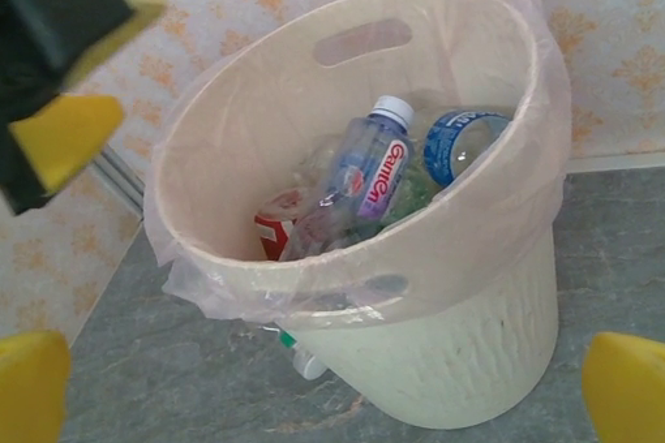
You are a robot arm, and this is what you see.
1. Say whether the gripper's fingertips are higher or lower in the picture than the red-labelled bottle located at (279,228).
In the picture, the gripper's fingertips appear lower than the red-labelled bottle located at (279,228).
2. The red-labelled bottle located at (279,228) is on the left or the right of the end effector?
Left.
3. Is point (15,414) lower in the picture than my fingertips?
Yes.
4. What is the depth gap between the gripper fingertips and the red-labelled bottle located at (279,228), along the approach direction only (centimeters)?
26.8 centimeters or so.
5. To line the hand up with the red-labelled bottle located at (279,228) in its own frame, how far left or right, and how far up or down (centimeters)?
Go 3.7 centimeters to the left and 14.6 centimeters down.
